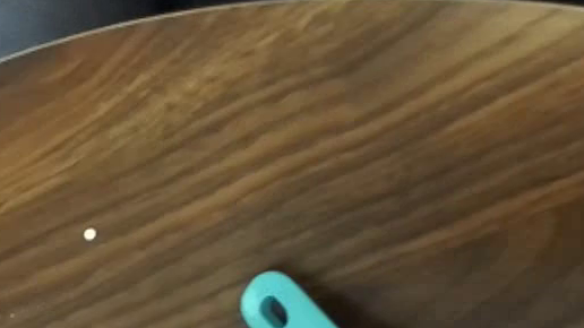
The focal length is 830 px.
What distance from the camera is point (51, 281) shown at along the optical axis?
0.27m

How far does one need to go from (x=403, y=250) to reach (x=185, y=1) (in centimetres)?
114.5

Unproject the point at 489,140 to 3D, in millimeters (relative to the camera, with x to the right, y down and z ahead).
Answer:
(54, -6, 232)

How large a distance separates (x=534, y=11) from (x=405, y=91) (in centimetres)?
3.9

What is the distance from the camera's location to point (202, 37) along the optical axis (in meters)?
0.25

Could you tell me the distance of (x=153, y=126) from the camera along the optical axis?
256mm

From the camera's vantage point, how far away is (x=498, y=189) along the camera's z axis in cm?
23.3

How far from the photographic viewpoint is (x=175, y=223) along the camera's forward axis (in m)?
0.26

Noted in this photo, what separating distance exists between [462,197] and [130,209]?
0.337ft

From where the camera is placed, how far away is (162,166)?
0.26m

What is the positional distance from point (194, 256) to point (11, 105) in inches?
2.97

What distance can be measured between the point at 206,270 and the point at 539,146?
10.6 centimetres

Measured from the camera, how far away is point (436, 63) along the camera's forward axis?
0.23m

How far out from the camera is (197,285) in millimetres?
261

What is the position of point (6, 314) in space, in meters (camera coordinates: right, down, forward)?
(-0.098, 0.052, 0.278)

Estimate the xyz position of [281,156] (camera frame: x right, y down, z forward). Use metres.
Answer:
(-0.003, -0.002, 0.248)

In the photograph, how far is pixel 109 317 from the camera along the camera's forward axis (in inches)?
10.63

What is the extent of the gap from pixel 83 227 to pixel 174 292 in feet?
0.12
